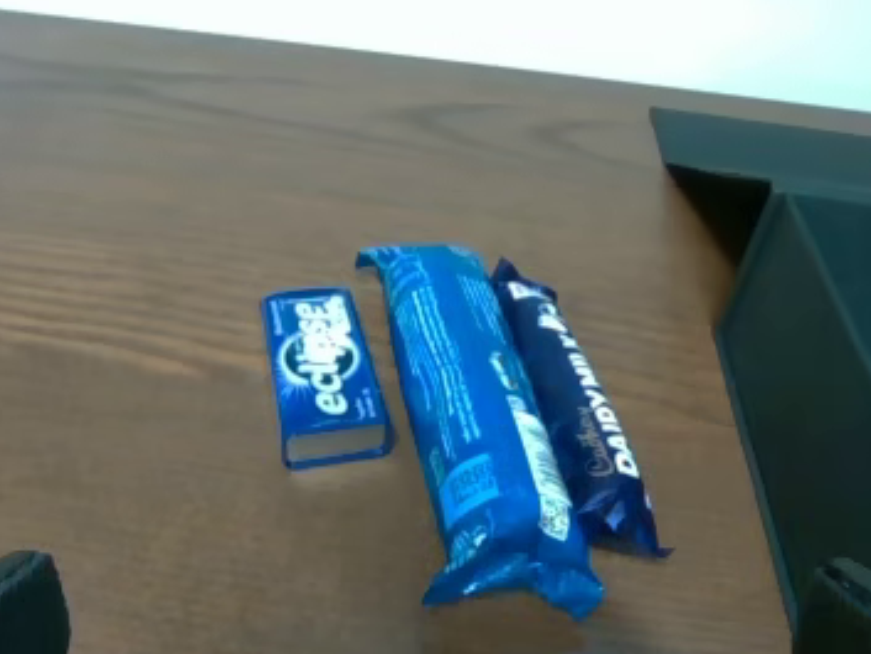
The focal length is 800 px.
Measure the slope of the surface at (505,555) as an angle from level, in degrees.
About 80 deg

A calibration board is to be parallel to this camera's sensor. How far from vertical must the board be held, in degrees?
About 41 deg

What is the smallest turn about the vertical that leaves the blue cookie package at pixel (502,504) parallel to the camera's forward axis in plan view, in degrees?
About 17 deg

